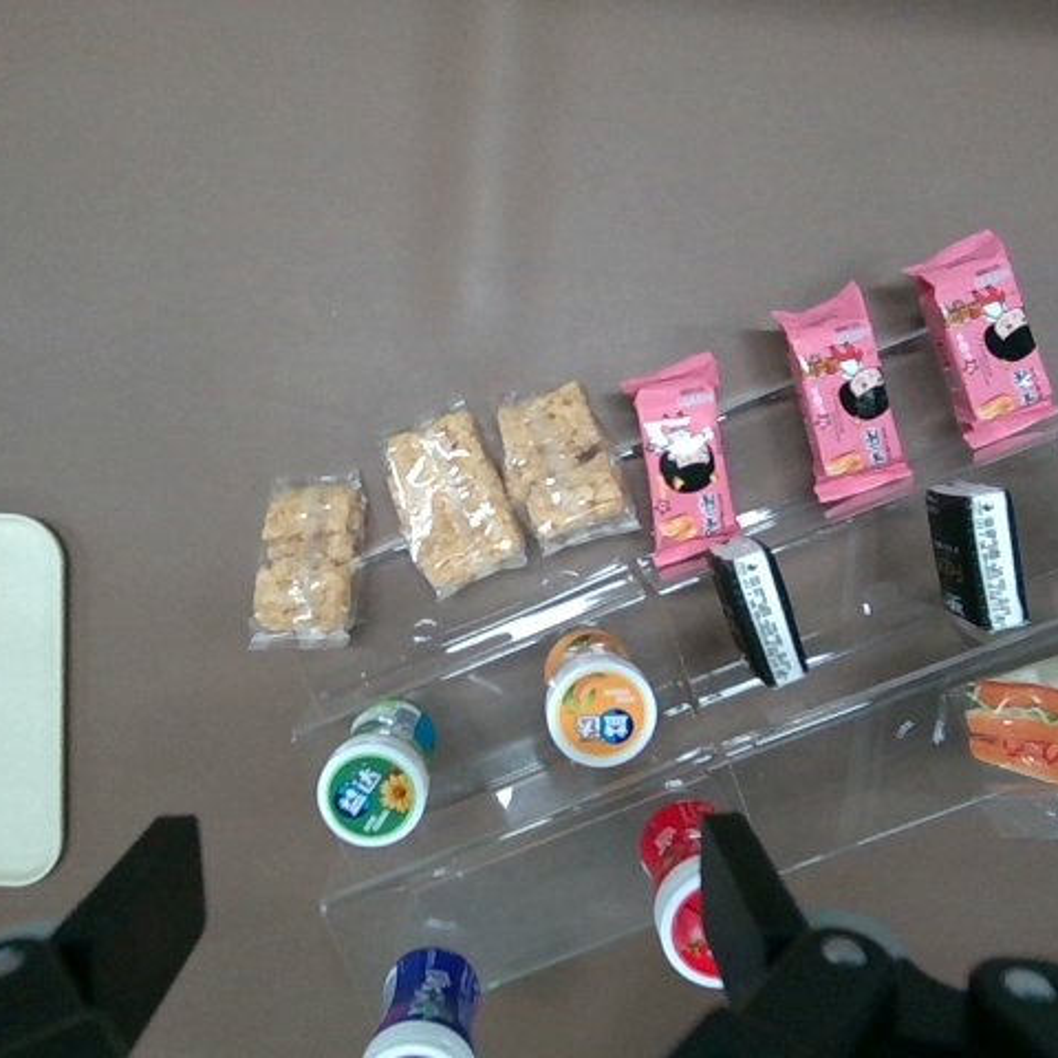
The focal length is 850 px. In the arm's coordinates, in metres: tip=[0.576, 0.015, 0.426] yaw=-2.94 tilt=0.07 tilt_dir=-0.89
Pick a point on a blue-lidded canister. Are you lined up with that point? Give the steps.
Blue-lidded canister: pixel (428, 1003)
Spot straight below the gripper: (523, 566)
Offset right in the image ~ -0.045 m
Offset up in the image ~ -0.191 m
Image right, in the arm's axes = (cos(yaw), sin(yaw)) = (cos(-2.94), sin(-2.94)) = (-0.980, -0.200)
Image up, in the arm's axes = (-sin(yaw), cos(yaw)) = (0.200, -0.980)
Move = offset right * image right + offset up * image up = -0.045 * (-0.980, -0.200) + (-0.191) * (0.200, -0.980) = (0.006, 0.196) m
Target = tip + move = (0.576, 0.015) + (0.006, 0.196) = (0.582, 0.211) m
Length of the move = sqrt(0.006**2 + 0.196**2) = 0.196 m
Lined up (within 0.02 m)? 0.196 >= 0.02, so no
